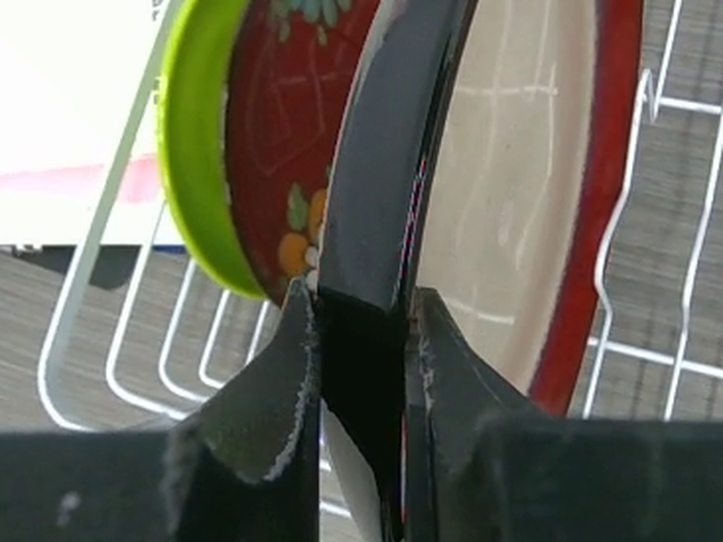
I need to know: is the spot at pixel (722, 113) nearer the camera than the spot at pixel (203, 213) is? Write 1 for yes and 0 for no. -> 0
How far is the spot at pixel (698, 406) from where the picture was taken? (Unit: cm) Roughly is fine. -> 33 cm
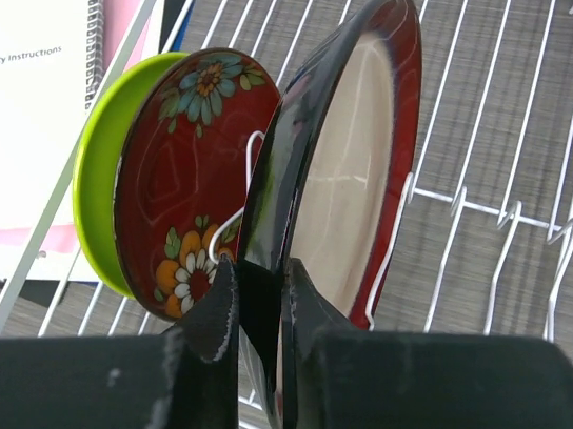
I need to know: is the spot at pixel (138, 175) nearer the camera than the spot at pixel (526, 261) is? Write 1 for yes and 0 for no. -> 1
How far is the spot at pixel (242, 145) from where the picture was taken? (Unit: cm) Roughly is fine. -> 25 cm
